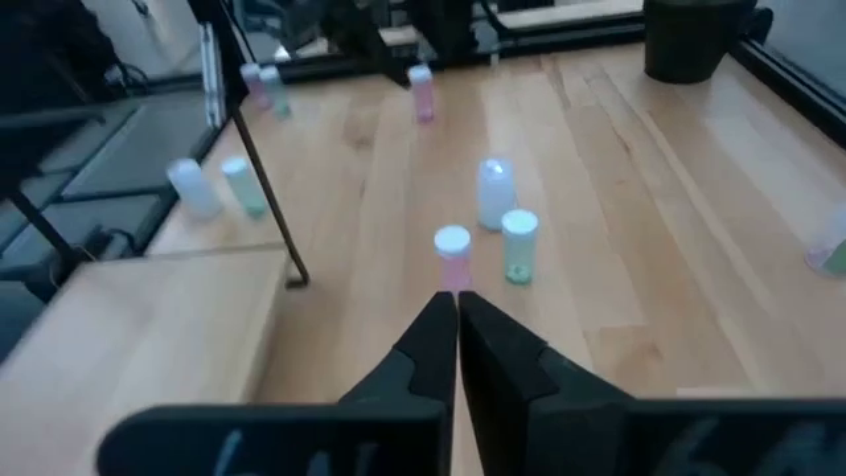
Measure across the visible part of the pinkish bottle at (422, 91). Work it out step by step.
Actual size ≈ 7.1 cm
Edge pixels: (417, 65), (429, 120)
Apparent size = √((429 - 417)² + (120 - 65)²) = 56 px
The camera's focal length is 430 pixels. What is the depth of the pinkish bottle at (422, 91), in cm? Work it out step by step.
Distance from the camera = focal length × actual size / apparent size = 430 × 7.1 / 56 = 54.5 cm
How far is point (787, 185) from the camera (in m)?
0.40
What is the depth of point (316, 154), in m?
0.55
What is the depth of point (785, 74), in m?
0.50
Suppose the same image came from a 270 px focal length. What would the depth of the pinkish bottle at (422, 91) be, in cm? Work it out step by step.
Distance from the camera = focal length × actual size / apparent size = 270 × 7.1 / 56 = 34.2 cm
